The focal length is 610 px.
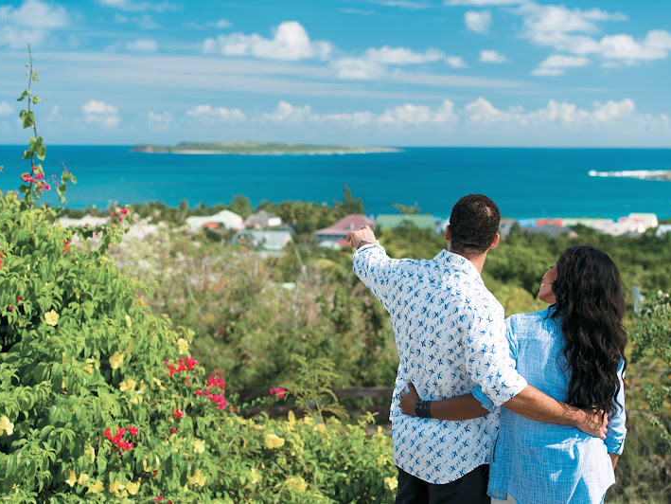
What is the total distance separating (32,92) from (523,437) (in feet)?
10.8

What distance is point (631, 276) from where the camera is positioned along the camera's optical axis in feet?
40.3

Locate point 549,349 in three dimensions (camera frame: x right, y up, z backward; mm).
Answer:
(710, -322, -2042)

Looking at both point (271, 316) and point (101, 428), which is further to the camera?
point (271, 316)

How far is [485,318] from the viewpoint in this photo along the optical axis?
1926mm

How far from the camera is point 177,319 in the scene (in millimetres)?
6538

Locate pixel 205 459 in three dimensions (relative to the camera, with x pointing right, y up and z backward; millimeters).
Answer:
(-671, -1075, -3181)

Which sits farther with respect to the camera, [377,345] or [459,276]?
[377,345]

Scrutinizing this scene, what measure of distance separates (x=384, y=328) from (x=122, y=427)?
3.71 meters

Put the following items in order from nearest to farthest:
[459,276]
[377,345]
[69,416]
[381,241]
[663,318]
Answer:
[459,276], [69,416], [663,318], [377,345], [381,241]

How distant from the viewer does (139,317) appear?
3232 millimetres

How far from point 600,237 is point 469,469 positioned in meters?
24.1

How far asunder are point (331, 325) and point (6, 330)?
372cm

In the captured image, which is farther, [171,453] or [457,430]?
[171,453]

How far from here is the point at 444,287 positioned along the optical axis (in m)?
2.00

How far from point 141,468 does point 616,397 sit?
2.17 metres

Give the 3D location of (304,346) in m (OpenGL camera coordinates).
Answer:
(-0.29, -0.89, -5.80)

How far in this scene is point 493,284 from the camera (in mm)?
10041

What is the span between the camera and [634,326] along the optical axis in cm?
528

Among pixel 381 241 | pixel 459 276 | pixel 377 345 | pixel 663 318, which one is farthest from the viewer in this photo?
pixel 381 241

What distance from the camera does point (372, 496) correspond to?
345cm

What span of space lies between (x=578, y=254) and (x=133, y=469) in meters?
2.34

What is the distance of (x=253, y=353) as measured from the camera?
6.09 m
